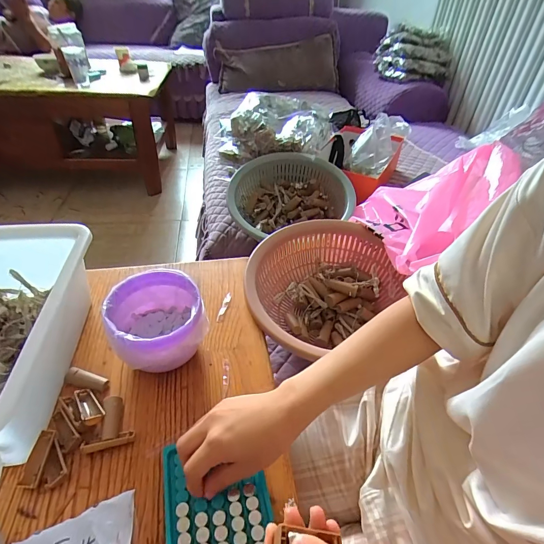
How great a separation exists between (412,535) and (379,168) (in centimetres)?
79.5

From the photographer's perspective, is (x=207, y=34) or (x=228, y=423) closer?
(x=228, y=423)

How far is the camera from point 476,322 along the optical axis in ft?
1.02

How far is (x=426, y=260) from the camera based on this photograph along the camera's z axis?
0.48m

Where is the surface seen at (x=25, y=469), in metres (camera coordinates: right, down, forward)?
(-0.238, 0.191, 0.330)

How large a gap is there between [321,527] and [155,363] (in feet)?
0.76

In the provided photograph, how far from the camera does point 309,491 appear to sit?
0.39m

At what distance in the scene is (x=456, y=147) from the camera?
1.18m

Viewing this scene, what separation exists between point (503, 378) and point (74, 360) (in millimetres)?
452

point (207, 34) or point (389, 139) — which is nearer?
point (389, 139)

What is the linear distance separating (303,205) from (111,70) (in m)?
1.44

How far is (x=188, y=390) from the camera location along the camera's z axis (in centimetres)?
41.1

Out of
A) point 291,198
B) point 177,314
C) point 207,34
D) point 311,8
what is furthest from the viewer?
point 207,34

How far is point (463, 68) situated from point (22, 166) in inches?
76.65

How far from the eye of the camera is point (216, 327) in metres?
0.48

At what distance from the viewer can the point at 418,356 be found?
1.213ft

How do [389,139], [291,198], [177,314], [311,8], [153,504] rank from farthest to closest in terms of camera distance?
[311,8] → [389,139] → [291,198] → [177,314] → [153,504]

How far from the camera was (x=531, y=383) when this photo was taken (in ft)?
0.77

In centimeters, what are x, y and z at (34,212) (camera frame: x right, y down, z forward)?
(-108.6, -27.1, 156.9)

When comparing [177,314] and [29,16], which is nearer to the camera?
[177,314]

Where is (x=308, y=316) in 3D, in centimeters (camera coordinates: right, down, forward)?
(6.4, 7.8, 59.1)

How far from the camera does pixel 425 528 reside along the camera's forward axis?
12.45 inches

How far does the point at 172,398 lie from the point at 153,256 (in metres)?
1.13
